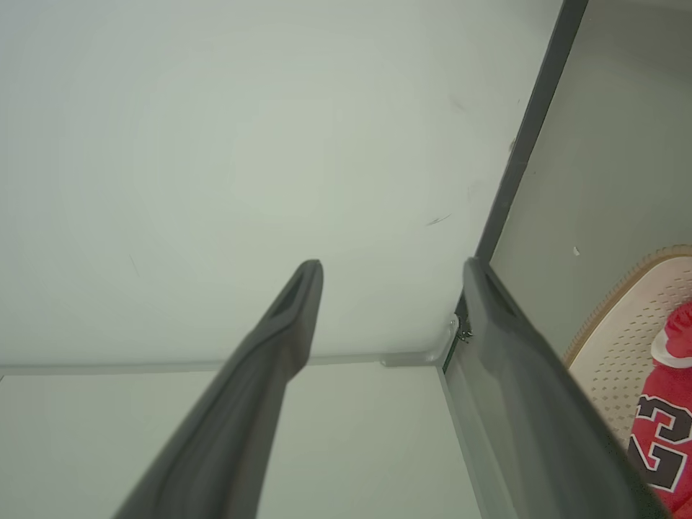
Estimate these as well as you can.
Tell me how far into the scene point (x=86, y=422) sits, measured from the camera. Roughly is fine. approx. 89 cm
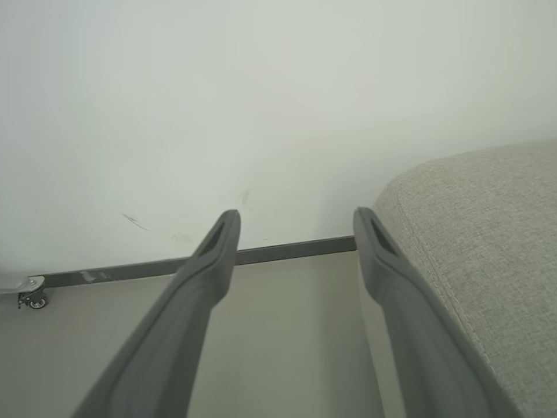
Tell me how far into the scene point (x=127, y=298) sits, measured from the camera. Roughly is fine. approx. 69 cm
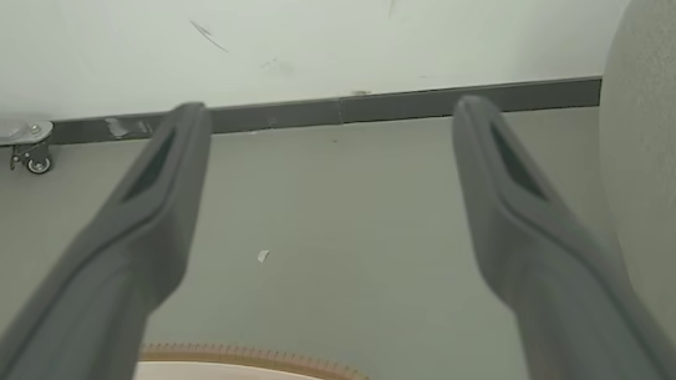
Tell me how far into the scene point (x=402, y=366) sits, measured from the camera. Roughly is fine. approx. 61 cm
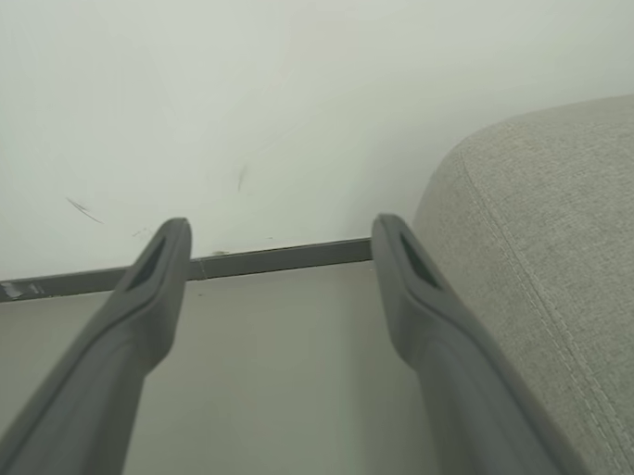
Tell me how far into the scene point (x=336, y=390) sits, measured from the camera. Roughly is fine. approx. 59 cm
